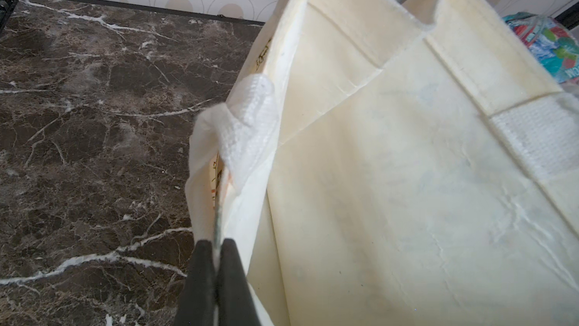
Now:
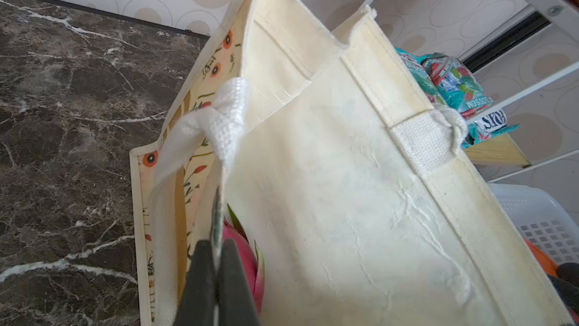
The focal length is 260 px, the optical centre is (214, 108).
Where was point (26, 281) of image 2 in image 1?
[83, 272]
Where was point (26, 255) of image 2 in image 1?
[80, 248]
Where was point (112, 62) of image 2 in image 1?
[147, 56]
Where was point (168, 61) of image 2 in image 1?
[202, 50]
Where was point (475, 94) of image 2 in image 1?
[578, 59]
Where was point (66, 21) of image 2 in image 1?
[101, 19]
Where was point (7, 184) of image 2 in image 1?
[60, 181]
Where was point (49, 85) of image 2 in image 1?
[90, 83]
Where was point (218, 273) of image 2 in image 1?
on the gripper
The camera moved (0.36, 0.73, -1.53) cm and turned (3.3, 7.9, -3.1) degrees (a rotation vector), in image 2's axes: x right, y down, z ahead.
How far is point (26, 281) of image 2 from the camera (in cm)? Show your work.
Same point in image 1: (83, 272)
Lens distortion: small, but non-square pixels can throw off triangulation
Depth by eye ≈ 26.3 cm
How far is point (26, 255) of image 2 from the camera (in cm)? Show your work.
Same point in image 1: (80, 248)
Lens distortion: small, but non-square pixels can throw off triangulation
Depth by eye ≈ 27.4 cm
